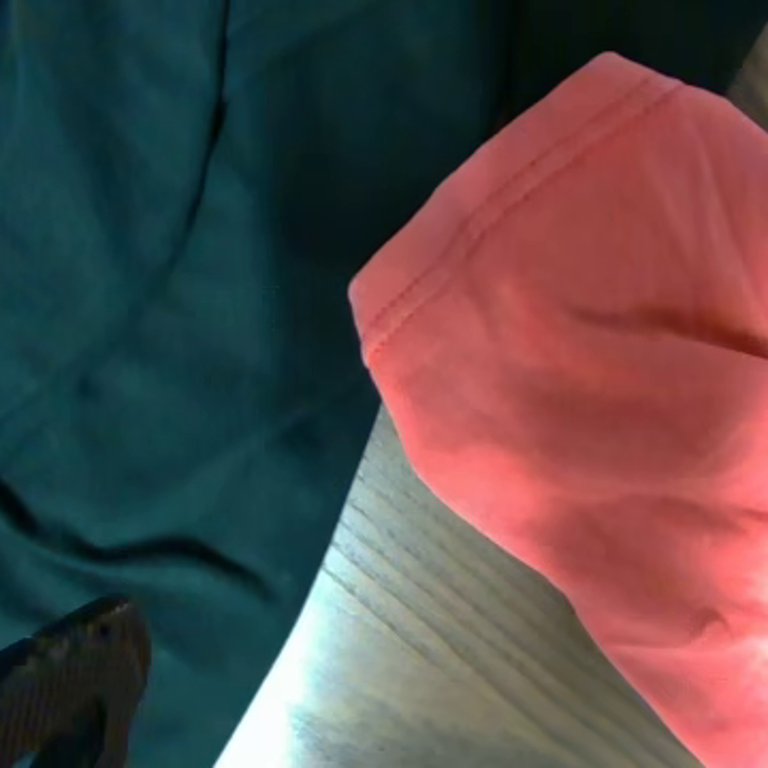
Input: In a horizontally flipped, selfie-style version of this photo, is the navy garment located at (107, 182) on the right or left?
A. left
B. right
Output: B. right
Input: If someone accidentally deleted half the image and the part of the navy garment located at (107, 182) vanished, which half went, right or left?
A. left
B. right
Output: A. left
